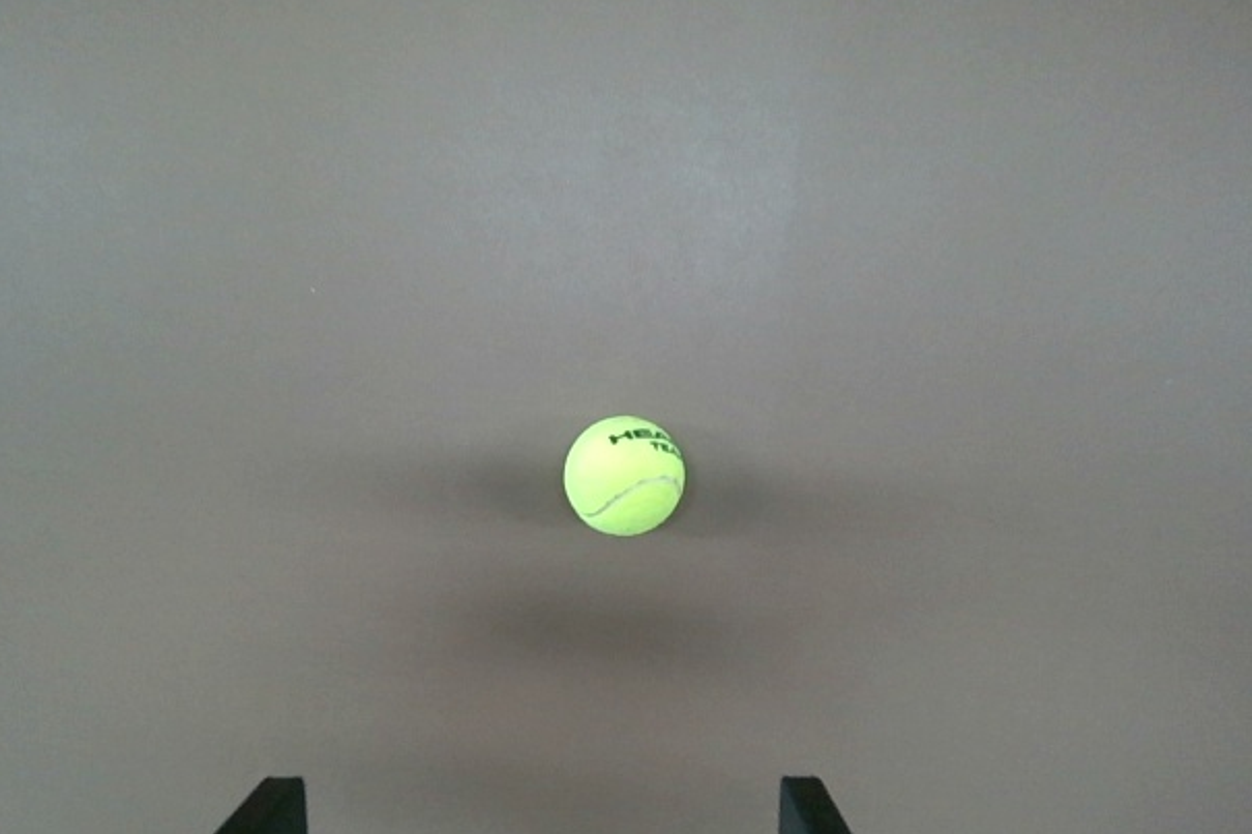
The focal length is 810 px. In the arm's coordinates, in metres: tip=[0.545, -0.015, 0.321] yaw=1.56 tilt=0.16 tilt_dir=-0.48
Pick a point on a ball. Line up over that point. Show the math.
Ball: pixel (626, 474)
Going straight down, the gripper lands at: (611, 492)
Gap right in the picture ≈ 0.008 m
Gap up in the picture ≈ 0.009 m
Picture right, in the arm's axes = (cos(yaw), sin(yaw)) = (cos(1.56), sin(1.56)) = (0.011, 1.000)
Picture up, in the arm's axes = (-sin(yaw), cos(yaw)) = (-1.000, 0.011)
Move = gap right * picture right + gap up * picture up = 0.008 * (0.011, 1.000) + 0.009 * (-1.000, 0.011) = (-0.009, 0.008) m
Target = tip + move = (0.545, -0.015) + (-0.009, 0.008) = (0.536, -0.007) m
Distance to move = sqrt((-0.009)^2 + 0.008^2) = 0.012 m
Lined up to begin with (within 0.02 m)? 0.012 < 0.02, so yes
